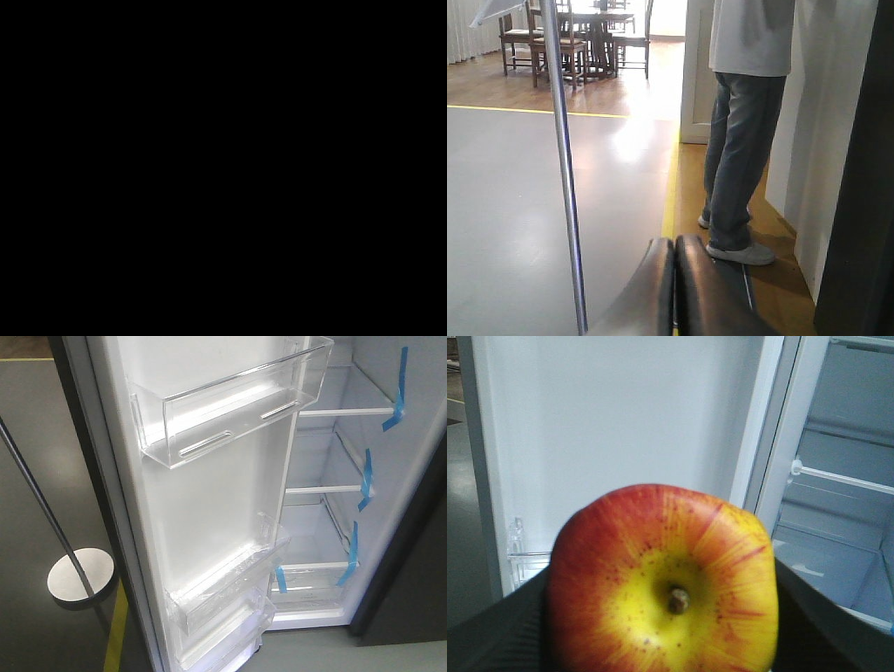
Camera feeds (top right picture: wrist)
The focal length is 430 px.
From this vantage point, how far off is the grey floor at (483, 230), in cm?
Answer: 192.5 centimetres
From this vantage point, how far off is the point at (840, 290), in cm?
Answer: 119.0 centimetres
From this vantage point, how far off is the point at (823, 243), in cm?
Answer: 147.1 centimetres
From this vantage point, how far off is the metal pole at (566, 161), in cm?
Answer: 86.7 centimetres
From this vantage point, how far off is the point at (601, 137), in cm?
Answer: 310.6 centimetres
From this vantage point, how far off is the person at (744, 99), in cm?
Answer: 150.6 centimetres
